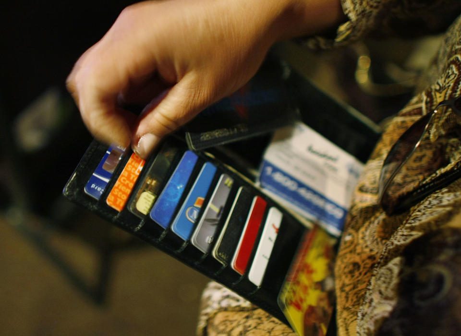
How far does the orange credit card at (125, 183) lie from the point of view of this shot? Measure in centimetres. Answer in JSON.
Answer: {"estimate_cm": 27.9}
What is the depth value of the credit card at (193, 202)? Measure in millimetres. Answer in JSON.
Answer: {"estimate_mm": 296}
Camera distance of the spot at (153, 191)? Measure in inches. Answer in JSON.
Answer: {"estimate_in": 11.2}
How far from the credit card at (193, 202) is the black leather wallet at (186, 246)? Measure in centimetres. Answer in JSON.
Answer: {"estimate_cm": 3.0}
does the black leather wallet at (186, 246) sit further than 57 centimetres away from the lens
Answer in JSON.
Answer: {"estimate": false}
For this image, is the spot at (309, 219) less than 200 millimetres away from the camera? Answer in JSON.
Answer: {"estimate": false}
